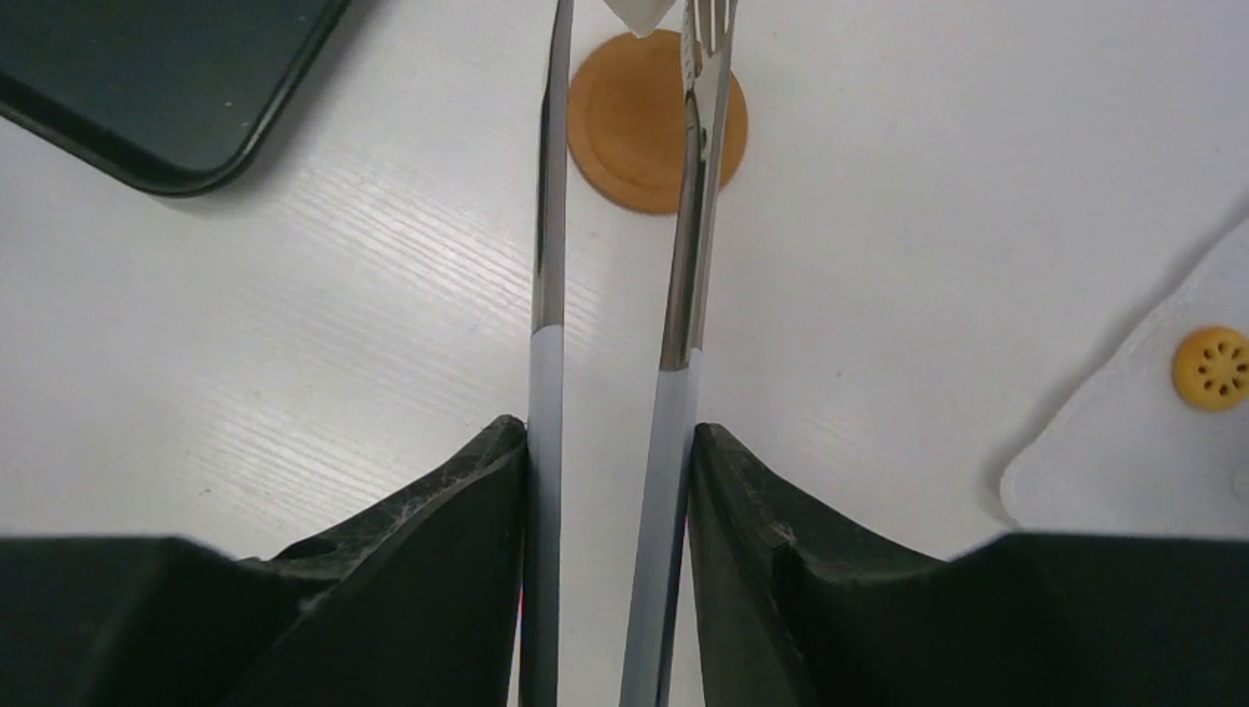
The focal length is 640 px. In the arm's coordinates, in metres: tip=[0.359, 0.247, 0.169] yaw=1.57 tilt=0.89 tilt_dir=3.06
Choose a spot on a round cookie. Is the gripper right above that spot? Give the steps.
Round cookie: pixel (1211, 354)
Where the gripper would land: (578, 391)
Offset right in the image ~ 0.339 m
Offset up in the image ~ 0.022 m
Image right, in the arm's axes = (cos(yaw), sin(yaw)) = (cos(1.57), sin(1.57)) = (0.001, 1.000)
Image up, in the arm's axes = (-sin(yaw), cos(yaw)) = (-1.000, 0.001)
Move = offset right * image right + offset up * image up = 0.339 * (0.001, 1.000) + 0.022 * (-1.000, 0.001) = (-0.022, 0.339) m
New position = tip + move = (0.359, 0.247) + (-0.022, 0.339) = (0.337, 0.586) m
Length of the move = sqrt((-0.022)**2 + 0.339**2) = 0.340 m
Lined up (within 0.02 m)? 0.340 >= 0.02, so no
